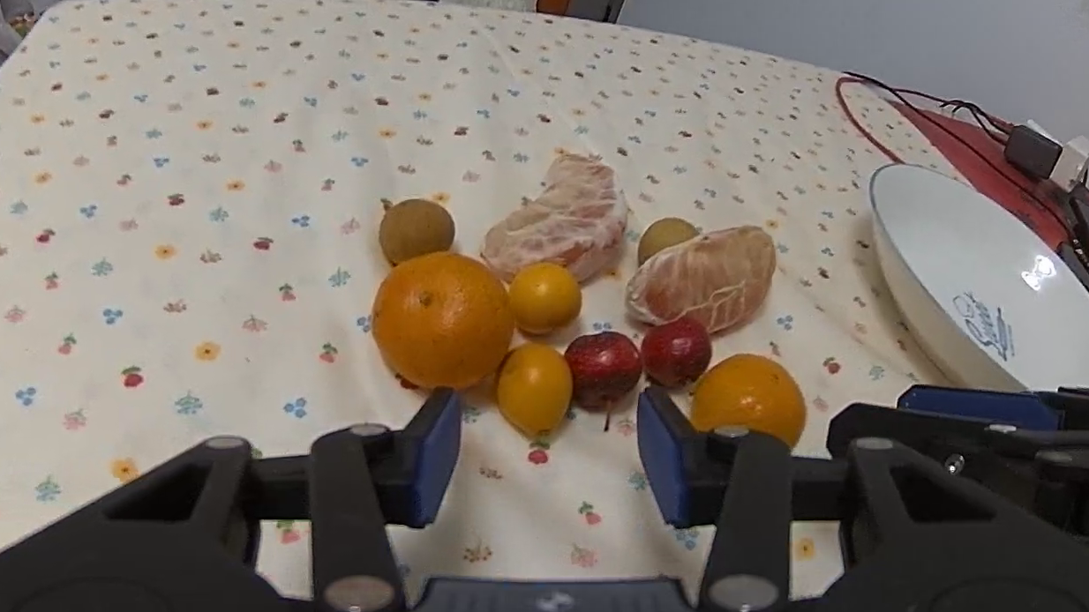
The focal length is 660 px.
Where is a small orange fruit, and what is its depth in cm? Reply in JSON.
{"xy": [543, 292], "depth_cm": 22.1}
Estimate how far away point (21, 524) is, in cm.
11.9
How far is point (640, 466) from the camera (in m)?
0.199
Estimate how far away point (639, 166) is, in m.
0.343
